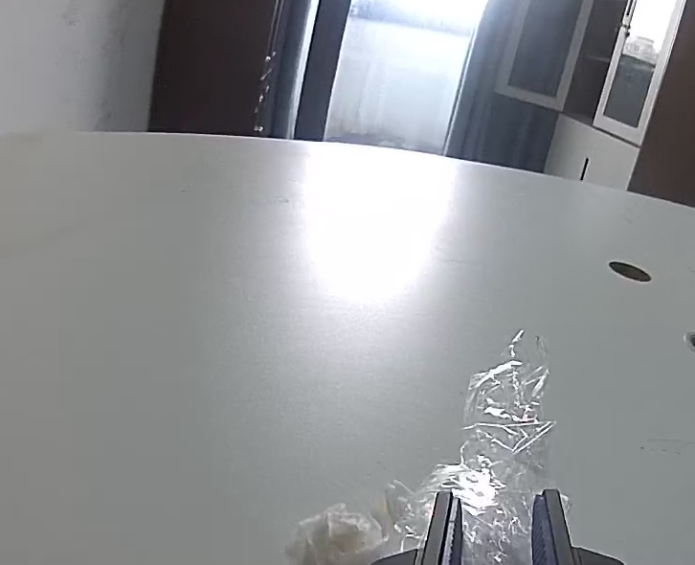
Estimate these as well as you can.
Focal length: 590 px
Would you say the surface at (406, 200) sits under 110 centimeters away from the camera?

yes

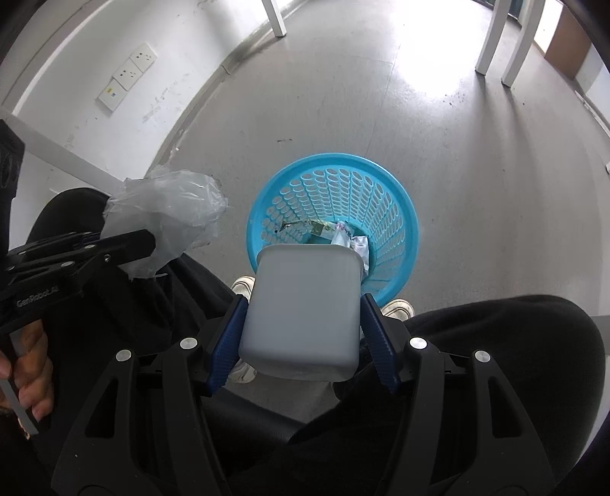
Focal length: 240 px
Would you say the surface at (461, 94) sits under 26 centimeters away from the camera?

no

